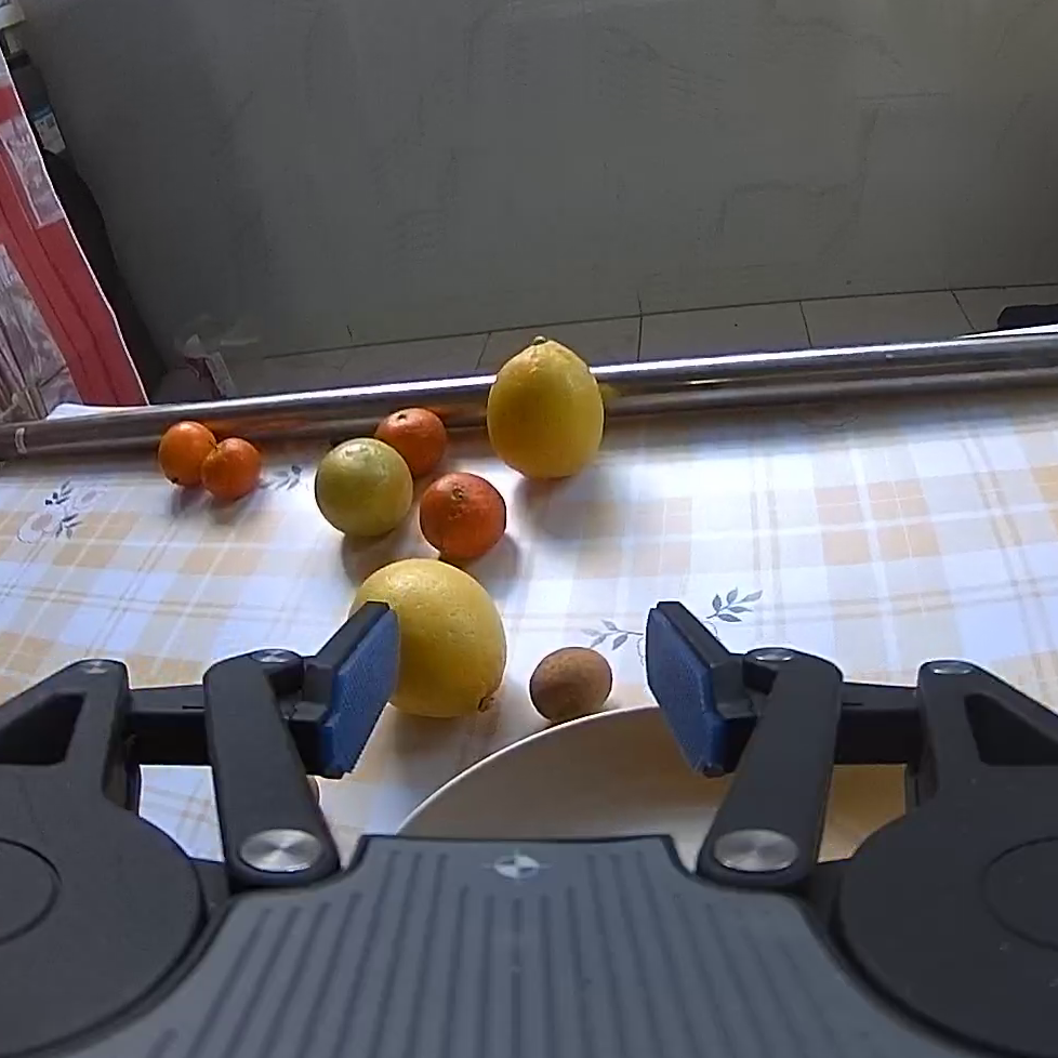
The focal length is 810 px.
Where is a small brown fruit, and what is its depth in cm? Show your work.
Location: (573, 679)
Opposite edges: (530, 693), (610, 672)
Size in pixels = √((610 − 530)² + (693 − 672)²) = 83 px
Actual size ≈ 2.9 cm
Depth = focal length × actual size ÷ size in pixels = 810 × 2.9 ÷ 83 = 28.3 cm
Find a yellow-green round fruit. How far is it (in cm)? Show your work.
Location: (453, 631)
Opposite edges: (406, 560), (467, 714)
Size in pixels = √((467 − 406)² + (714 − 560)²) = 166 px
Actual size ≈ 5.9 cm
Depth = focal length × actual size ÷ size in pixels = 810 × 5.9 ÷ 166 = 28.8 cm
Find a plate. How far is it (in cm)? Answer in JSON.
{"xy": [609, 772], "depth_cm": 24.0}
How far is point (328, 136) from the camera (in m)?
1.401
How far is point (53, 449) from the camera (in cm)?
52.7
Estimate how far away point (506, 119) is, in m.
1.328
